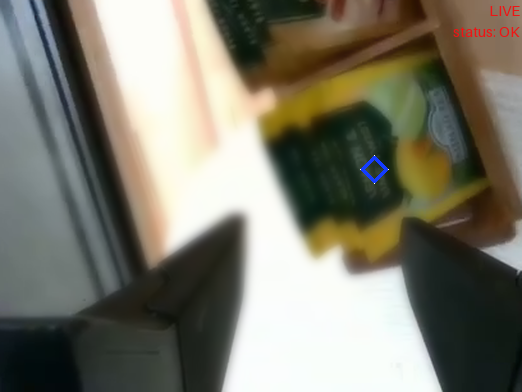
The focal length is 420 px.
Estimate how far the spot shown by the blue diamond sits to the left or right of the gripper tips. Right 2.1cm
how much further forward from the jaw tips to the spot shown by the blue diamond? 5.3cm
